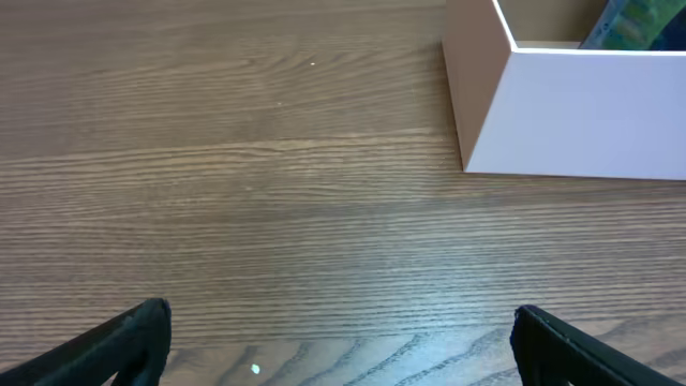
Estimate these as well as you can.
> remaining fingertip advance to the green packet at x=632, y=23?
around 22.6 centimeters
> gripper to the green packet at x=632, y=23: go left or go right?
right
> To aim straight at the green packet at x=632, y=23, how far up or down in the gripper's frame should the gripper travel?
up: 7.4 centimeters
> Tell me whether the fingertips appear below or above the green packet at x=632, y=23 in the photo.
below
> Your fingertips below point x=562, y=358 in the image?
no
